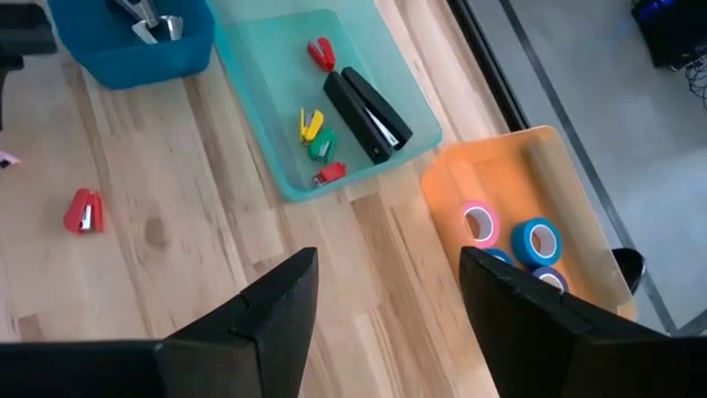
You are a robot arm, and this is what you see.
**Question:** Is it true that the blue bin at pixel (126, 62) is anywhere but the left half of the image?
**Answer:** No

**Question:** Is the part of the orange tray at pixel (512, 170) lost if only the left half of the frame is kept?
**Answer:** Yes

